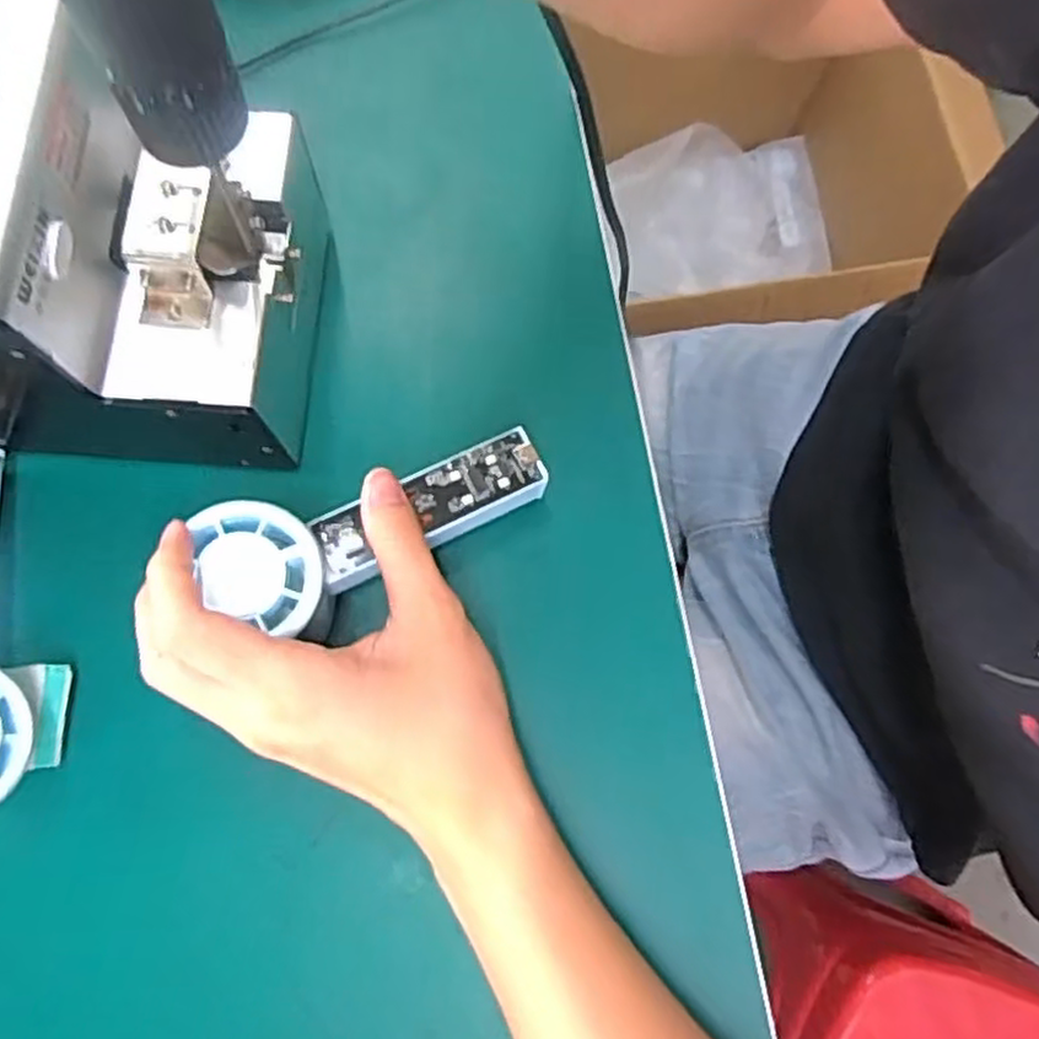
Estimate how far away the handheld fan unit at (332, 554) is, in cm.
32.2
